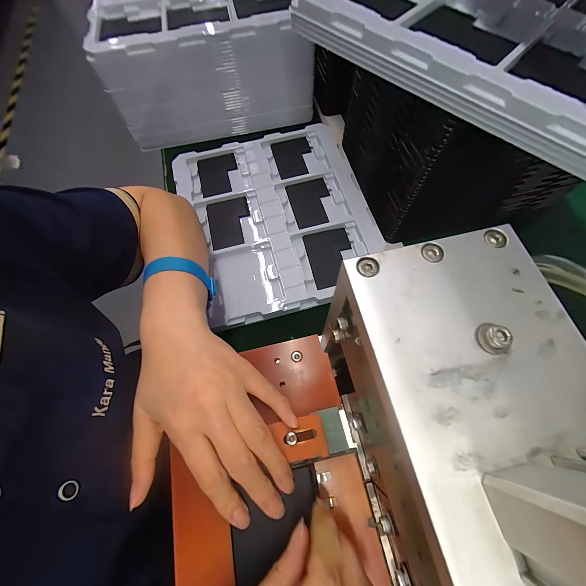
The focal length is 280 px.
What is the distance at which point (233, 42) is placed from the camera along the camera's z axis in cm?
40.1

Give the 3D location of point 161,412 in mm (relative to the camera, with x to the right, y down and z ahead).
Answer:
(-92, 83, 191)

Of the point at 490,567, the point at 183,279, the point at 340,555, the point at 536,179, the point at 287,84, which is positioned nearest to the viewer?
the point at 490,567

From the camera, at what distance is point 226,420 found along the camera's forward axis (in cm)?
18.5

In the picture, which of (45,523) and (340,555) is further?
(45,523)

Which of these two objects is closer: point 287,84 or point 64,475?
point 64,475

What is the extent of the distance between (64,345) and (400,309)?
0.760 feet

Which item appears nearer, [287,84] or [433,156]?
[433,156]

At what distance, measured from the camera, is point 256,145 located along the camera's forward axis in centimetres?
46.8

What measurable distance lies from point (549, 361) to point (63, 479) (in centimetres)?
27.8

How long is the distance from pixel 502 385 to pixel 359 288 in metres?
0.06

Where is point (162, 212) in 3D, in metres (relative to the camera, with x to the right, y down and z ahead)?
(-0.149, -0.091, 0.313)

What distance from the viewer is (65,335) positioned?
20.8 centimetres

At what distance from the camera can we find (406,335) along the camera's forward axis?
10.7 centimetres

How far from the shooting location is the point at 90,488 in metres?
0.20

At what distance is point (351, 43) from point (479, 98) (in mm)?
132

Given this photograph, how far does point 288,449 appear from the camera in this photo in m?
0.20

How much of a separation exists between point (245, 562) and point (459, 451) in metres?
0.20

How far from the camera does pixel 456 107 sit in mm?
241

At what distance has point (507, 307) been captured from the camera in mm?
111

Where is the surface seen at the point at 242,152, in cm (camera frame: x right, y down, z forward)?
(-8.6, -23.9, 47.0)

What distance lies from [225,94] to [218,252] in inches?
10.83

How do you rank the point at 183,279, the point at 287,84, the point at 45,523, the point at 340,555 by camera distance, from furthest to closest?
the point at 287,84 → the point at 183,279 → the point at 45,523 → the point at 340,555
